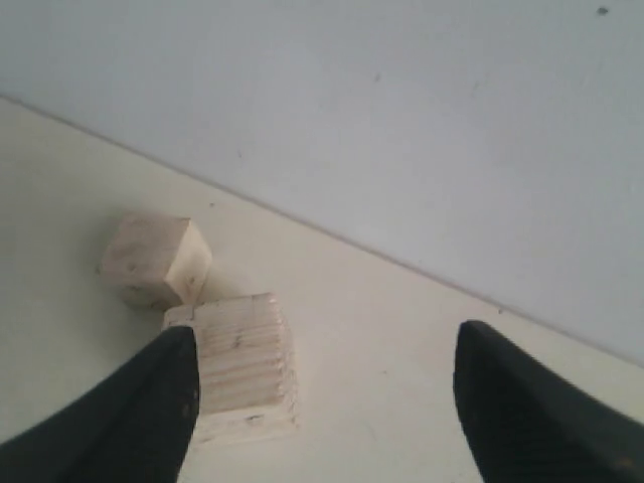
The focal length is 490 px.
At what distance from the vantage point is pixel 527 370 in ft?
0.303

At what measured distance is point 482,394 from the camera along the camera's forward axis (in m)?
0.103

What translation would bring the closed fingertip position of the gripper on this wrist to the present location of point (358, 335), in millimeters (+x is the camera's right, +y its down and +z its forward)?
(18, 23, 129)

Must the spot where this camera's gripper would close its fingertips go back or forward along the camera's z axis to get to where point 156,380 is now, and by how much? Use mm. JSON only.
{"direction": "back", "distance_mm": 26}

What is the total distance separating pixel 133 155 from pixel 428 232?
223mm

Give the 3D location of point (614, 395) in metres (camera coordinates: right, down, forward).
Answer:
(0.128, 0.076, 0.218)

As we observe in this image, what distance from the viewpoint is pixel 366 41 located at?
166 millimetres

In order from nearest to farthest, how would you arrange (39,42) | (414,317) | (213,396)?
1. (213,396)
2. (414,317)
3. (39,42)

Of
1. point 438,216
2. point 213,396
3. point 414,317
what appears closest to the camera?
point 213,396

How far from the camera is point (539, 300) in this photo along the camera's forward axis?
0.230 metres

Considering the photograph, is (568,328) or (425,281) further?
(425,281)

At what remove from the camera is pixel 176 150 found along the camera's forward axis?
31.6 centimetres

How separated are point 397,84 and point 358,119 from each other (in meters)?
0.029

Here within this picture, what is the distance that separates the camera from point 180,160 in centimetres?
32.6

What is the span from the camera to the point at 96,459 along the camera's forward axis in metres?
0.070

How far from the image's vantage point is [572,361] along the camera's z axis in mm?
230

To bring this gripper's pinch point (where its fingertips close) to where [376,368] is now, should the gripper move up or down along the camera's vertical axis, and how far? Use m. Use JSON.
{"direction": "down", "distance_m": 0.037}

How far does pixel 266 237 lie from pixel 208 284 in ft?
0.140

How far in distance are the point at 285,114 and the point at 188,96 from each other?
0.063 m

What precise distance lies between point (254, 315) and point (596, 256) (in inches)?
5.38

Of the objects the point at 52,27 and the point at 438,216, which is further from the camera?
the point at 52,27

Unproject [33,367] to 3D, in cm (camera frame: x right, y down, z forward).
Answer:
(-15.1, 7.6, 26.3)

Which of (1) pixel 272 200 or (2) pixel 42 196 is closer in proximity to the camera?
(1) pixel 272 200

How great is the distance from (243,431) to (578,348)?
0.515 ft

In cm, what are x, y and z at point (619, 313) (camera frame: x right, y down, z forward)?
(12.4, 3.8, 20.7)

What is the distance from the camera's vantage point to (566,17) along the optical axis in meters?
0.127

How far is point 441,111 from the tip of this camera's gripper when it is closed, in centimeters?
9.8
